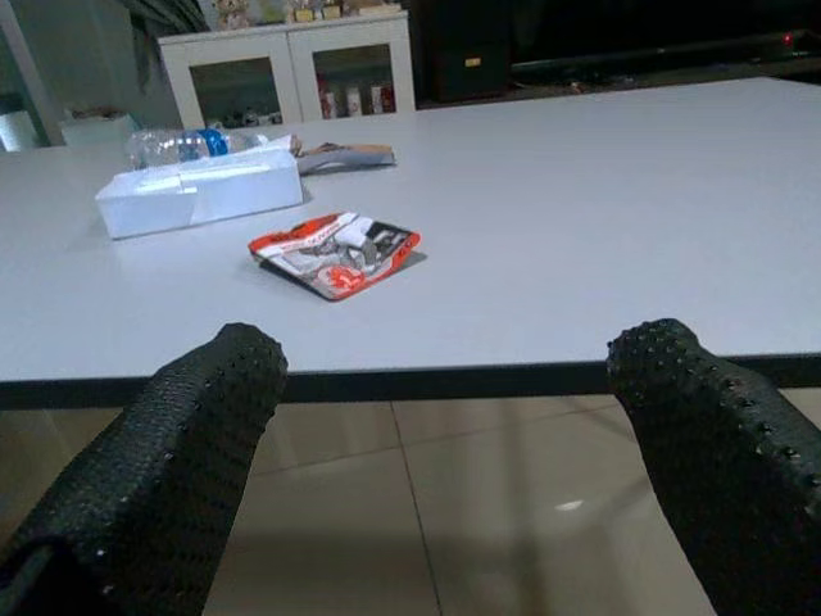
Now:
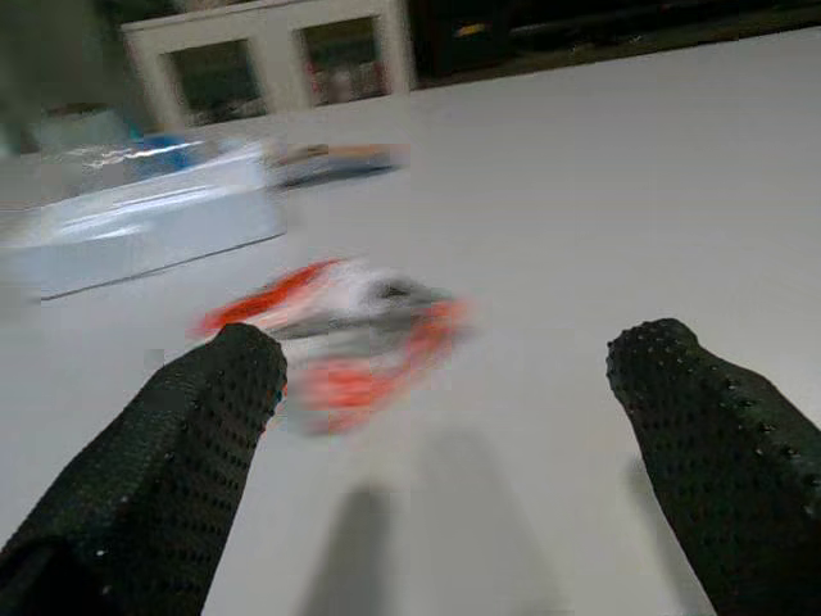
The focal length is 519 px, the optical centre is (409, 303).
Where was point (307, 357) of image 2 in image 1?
[320, 266]
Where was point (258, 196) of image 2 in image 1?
[289, 174]
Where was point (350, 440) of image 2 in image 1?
[352, 311]
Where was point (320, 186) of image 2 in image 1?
[333, 175]
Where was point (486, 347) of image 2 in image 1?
[448, 268]
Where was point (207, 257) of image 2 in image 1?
[244, 217]
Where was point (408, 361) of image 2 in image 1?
[394, 273]
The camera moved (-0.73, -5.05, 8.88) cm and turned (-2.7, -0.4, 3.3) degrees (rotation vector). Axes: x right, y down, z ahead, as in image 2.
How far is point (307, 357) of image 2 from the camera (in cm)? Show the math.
In image 1: (320, 266)
Lens distortion: small
Corrected for the turn = (320, 266) rotated by (2.7, 0.4, -3.3) degrees = (321, 246)
Shift in y = 246 - 357 = -111 px
Pixels from centre = 246 - 303 = -57 px
Depth = (focal length × move down - pixels from centre × move ahead) / shift = (519 × (-5.05) - (-57) × 8.88) / (-111) = (-2620.95 - (-506.16)) / (-111) = -2114.79 / (-111) = 19.1 cm
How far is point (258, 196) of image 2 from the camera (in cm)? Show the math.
In image 1: (289, 174)
Lens distortion: small
Corrected for the turn = (289, 174) rotated by (2.7, 0.4, -3.3) degrees = (283, 155)
Shift in y = 155 - 196 = -41 px
Pixels from centre = 155 - 303 = -148 px
Depth = (focal length × move down - pixels from centre × move ahead) / shift = (519 × (-5.05) - (-148) × 8.88) / (-41) = (-2620.95 - (-1314.24)) / (-41) = -1306.71 / (-41) = 31.9 cm
